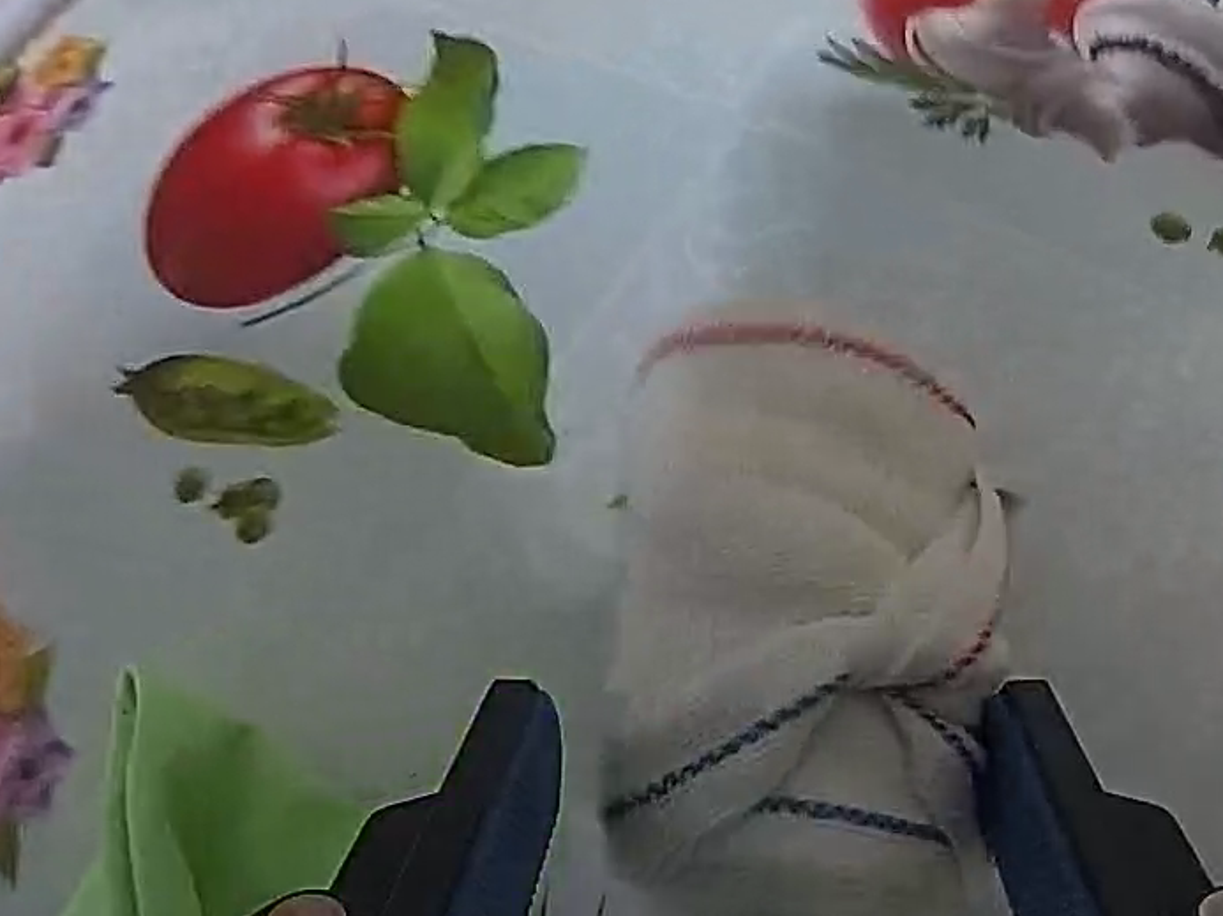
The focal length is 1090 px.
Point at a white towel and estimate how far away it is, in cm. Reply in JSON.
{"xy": [810, 604], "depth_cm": 11.1}
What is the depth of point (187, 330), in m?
0.198
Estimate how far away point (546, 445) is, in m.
0.179
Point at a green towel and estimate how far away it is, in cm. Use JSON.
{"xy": [212, 826], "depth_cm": 13.0}
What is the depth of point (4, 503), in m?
0.184
